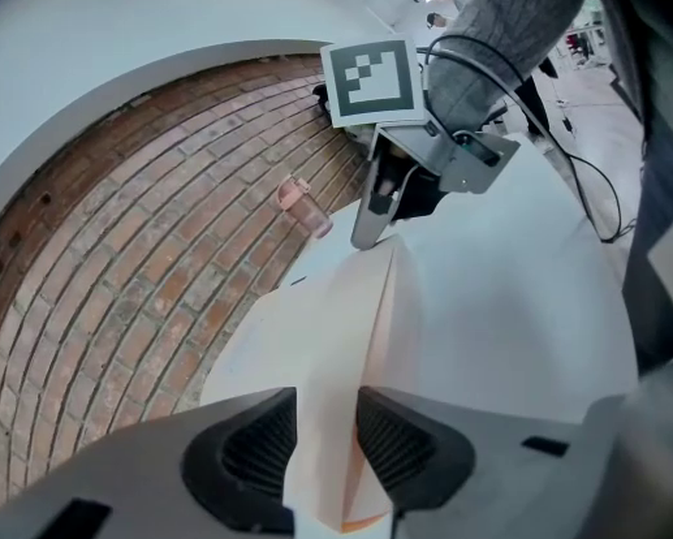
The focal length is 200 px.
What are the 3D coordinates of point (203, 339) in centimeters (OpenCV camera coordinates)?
(-30.6, 15.7, 37.7)

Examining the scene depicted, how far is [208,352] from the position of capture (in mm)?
378

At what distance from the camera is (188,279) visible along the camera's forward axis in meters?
0.379

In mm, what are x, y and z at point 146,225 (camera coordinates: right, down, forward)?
(-425, -110, 329)

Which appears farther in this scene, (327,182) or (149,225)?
(327,182)

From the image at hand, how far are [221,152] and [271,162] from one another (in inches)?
6.29

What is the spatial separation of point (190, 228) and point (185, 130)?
0.306m

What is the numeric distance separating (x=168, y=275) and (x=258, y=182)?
0.362 meters

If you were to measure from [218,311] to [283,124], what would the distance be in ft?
2.289

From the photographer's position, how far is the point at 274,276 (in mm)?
531

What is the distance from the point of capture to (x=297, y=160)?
0.659 meters

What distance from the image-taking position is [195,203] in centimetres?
41.5

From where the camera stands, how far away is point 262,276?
0.507 metres

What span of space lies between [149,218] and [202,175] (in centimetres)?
17.9

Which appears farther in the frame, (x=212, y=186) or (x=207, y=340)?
(x=212, y=186)

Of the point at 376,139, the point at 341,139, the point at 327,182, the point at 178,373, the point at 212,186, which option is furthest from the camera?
the point at 341,139

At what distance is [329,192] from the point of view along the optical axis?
2.435 feet

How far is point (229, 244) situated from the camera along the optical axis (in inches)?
18.13

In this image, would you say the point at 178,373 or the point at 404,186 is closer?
the point at 404,186

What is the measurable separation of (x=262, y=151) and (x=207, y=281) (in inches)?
17.62

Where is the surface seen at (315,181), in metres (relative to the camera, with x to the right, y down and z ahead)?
(-0.075, -0.329, 0.702)

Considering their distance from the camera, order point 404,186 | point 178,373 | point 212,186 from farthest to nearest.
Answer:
point 212,186
point 178,373
point 404,186

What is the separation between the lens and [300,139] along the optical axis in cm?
68.4
